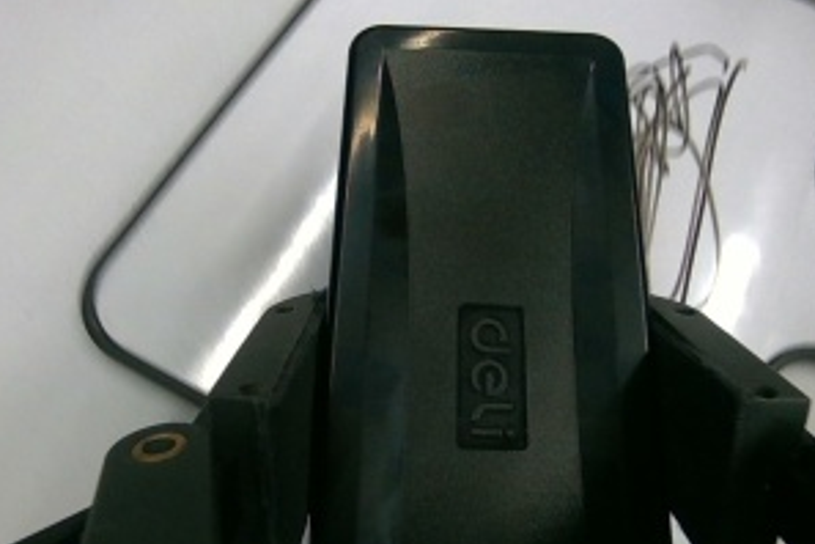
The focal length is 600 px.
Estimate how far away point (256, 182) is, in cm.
16.2
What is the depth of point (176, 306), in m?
0.148
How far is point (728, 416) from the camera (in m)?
0.065
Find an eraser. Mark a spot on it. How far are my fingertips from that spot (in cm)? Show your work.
Where the fingertips would meet: at (476, 339), depth ≈ 11.4 cm
Eraser: at (489, 311), depth ≈ 8.0 cm
Forward = object depth - fingertip depth = 8.0 - 11.4 = -3.4 cm
Right of the fingertips ≈ -0.1 cm
Down from the fingertips ≈ -0.6 cm
Straight-line distance = sqrt(forward^2 + right^2 + down^2) = sqrt((-3.4)^2 + (-0.1)^2 + (-0.6)^2) = 3.5 cm
